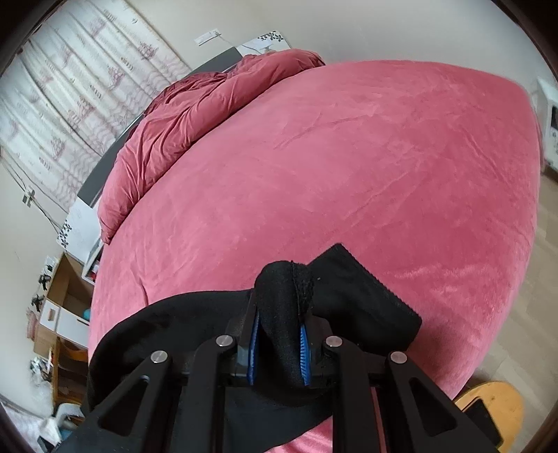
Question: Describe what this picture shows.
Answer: A gripper's camera looks over a bed with pink bedding, with dark crumpled fabric lying near the gripper and a patterned curtain off to the left.

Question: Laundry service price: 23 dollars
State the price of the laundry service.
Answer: 23 dollars

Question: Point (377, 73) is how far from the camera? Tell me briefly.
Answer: 517 millimetres, roughly.

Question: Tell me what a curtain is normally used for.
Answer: It is used to cover a window to block light and give privacy.

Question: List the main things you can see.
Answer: bed, pink bedding, black cloth, curtain, wall, cables

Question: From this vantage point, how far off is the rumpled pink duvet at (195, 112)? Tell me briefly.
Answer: It's roughly 921 millimetres from the lens.

